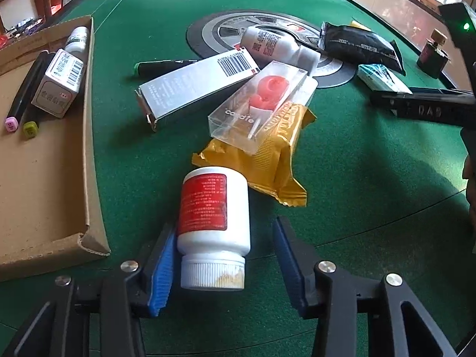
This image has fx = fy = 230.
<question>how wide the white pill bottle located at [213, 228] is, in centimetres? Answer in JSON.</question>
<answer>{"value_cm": 3.3}</answer>
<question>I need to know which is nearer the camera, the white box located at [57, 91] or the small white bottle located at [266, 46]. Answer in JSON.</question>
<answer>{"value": "white box"}</answer>
